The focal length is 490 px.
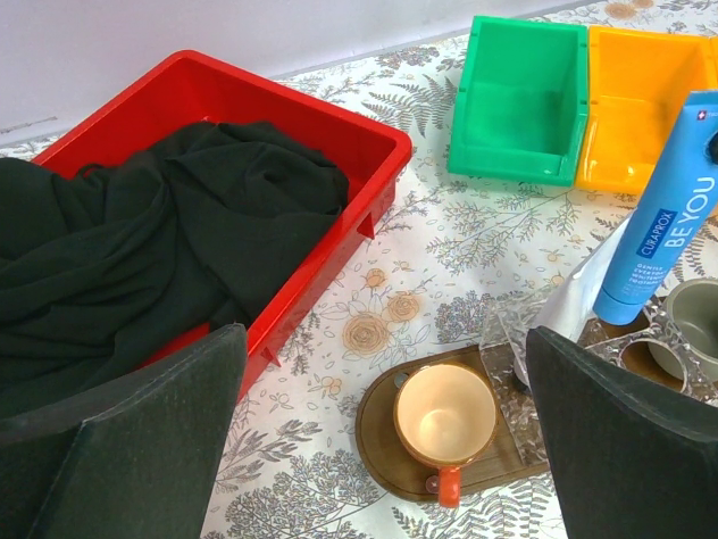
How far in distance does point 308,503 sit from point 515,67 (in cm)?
49.1

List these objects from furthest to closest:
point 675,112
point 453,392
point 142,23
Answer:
1. point 142,23
2. point 675,112
3. point 453,392

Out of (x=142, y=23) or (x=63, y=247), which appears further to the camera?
(x=142, y=23)

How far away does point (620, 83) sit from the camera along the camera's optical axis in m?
0.53

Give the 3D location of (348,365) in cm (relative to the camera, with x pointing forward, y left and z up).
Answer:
(40.3, 0.8, -7.9)

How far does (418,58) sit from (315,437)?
18.65 inches

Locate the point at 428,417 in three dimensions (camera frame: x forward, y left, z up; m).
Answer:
(0.298, -0.043, -0.091)

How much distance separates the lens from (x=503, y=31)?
1.680 feet

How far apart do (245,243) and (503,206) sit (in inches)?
9.85

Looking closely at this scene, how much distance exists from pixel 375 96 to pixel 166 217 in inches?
11.55

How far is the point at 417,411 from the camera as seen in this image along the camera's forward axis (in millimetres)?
299

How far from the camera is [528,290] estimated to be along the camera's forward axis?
0.42 meters

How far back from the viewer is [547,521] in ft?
1.07

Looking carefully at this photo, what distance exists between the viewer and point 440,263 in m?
0.45

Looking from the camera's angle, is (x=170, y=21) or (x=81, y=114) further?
(x=81, y=114)

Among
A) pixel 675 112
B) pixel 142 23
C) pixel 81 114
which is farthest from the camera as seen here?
pixel 81 114

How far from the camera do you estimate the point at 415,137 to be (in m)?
0.54

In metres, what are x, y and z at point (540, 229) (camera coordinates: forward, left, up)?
(0.457, -0.174, 0.039)

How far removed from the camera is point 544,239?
0.45 metres

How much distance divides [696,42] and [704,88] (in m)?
0.06

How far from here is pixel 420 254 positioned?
455mm

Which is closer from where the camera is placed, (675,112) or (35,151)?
(675,112)

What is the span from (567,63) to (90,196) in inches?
19.40
